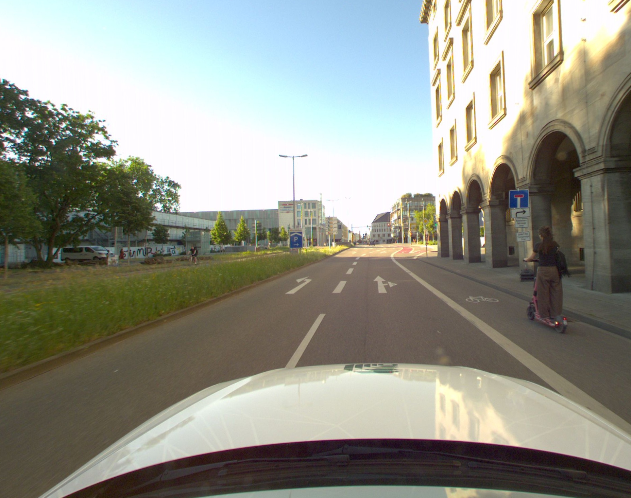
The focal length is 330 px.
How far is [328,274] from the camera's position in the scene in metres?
15.4

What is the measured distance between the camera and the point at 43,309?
18.6ft

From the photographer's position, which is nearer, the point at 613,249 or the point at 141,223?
the point at 613,249

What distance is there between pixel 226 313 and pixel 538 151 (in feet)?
34.4

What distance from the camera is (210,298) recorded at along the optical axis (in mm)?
9044

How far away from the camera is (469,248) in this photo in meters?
17.6

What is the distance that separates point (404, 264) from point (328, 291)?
11.7 metres

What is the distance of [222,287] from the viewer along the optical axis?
9.96 metres

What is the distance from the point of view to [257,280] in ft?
41.7

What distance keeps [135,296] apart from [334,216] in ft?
148

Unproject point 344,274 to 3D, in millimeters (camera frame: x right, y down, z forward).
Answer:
(1475, 1183, 15399)

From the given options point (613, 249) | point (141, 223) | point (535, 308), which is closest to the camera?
point (535, 308)

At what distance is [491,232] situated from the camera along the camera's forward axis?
14.1 m

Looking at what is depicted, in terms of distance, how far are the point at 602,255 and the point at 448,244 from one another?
18.0m

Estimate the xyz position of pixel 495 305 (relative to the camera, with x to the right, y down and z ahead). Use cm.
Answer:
(419, 129, 710)

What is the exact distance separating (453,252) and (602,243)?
14.4 m

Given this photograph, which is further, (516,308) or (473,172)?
(473,172)

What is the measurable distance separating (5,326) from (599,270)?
11012mm

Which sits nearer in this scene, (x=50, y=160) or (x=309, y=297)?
(x=309, y=297)

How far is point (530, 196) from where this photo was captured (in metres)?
10.2

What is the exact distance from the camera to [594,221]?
7.21 metres

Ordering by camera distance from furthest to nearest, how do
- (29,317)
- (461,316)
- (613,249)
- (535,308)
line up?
(613,249) > (461,316) > (535,308) > (29,317)

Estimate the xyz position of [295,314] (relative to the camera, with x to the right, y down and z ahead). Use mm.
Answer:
(-353, 1360, 7159)
